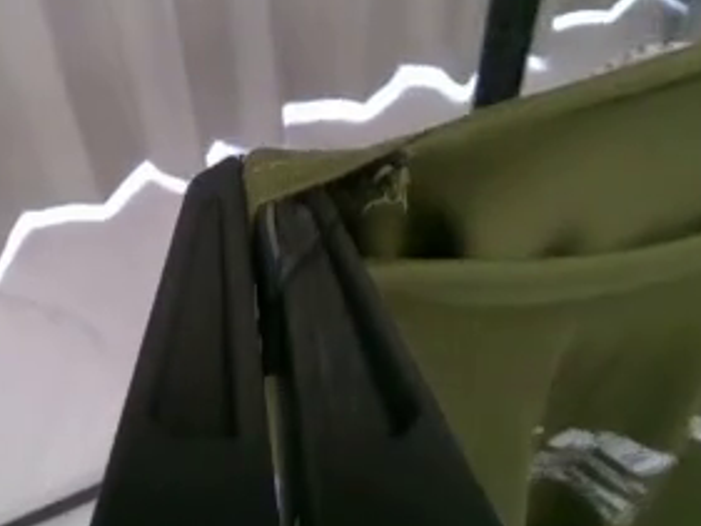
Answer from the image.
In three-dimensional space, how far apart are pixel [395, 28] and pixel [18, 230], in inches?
approximately 32.4 in
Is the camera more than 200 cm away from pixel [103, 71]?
no
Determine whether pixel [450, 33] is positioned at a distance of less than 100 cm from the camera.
no
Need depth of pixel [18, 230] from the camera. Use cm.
approximately 142.8 cm
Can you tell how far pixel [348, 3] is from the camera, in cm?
approximately 147.9 cm
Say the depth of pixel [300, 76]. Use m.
approximately 1.552 m
